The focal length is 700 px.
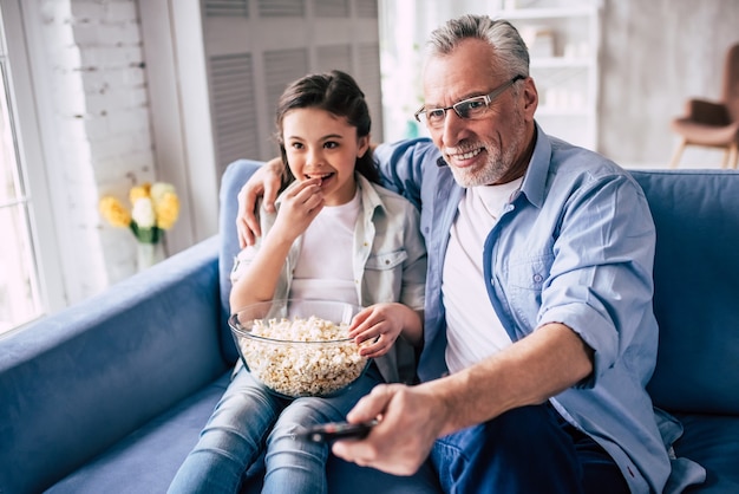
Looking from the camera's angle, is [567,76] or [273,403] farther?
[567,76]

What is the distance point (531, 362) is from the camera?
101 cm

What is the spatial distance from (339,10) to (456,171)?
8.16ft

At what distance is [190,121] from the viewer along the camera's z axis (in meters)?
2.58

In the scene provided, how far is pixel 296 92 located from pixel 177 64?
1134 millimetres

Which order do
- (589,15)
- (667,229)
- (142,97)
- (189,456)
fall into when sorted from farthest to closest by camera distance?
(589,15), (142,97), (667,229), (189,456)

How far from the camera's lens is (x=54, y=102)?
90.7 inches

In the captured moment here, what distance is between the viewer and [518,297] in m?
1.36

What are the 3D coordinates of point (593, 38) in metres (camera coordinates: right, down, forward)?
(1.78, -1.66, 5.59)

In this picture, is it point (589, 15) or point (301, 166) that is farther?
point (589, 15)

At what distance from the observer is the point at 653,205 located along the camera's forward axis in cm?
153

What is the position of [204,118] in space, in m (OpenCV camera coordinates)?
(-0.60, -0.47, 2.57)

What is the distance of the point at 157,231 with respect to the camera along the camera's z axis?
92.7 inches

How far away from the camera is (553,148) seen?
144 centimetres

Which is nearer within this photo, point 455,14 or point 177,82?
point 177,82

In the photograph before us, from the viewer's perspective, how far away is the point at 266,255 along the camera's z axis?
159 cm

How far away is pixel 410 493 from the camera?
132 centimetres

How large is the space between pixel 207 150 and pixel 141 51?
42 cm

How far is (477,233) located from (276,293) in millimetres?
494

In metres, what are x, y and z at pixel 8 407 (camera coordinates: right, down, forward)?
(-0.69, 0.30, 1.34)

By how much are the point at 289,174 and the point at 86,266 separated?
1.06 m

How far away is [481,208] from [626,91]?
4.98 m

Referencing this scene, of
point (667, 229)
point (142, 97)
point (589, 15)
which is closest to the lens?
point (667, 229)
